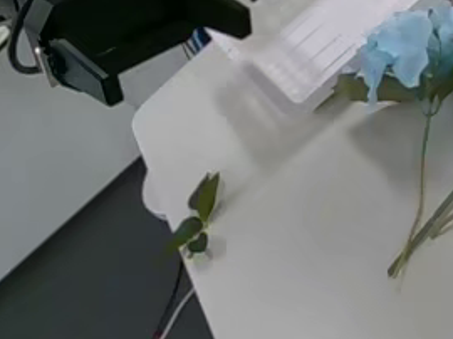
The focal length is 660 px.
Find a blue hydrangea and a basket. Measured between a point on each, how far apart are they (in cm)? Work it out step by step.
Blue hydrangea: at (406, 46), depth ≈ 60.2 cm
Basket: at (311, 5), depth ≈ 99.0 cm
Gap across the image ≈ 15.5 cm
Depth gap = 99.0 - 60.2 = 38.8 cm
Distance = √(gap across the image² + depth gap²) = √(15.5² + 38.8²) = 41.8 cm
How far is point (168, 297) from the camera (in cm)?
210.6
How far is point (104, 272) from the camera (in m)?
2.431
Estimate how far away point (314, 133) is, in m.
0.794
